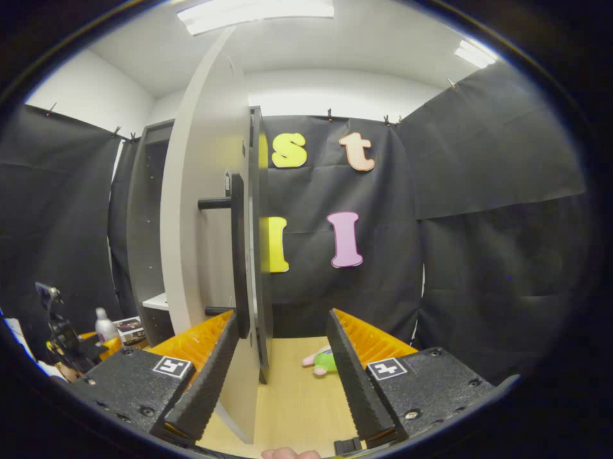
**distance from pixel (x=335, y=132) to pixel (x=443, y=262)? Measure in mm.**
Estimated: 966 millimetres.

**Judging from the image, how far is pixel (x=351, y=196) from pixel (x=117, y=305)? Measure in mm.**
~1264 millimetres

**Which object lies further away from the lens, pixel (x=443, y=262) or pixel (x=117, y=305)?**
Pixel (x=443, y=262) is further away.

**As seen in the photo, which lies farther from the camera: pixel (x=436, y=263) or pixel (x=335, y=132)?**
I think pixel (x=335, y=132).

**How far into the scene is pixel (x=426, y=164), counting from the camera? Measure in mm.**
Estimated at 850 millimetres.

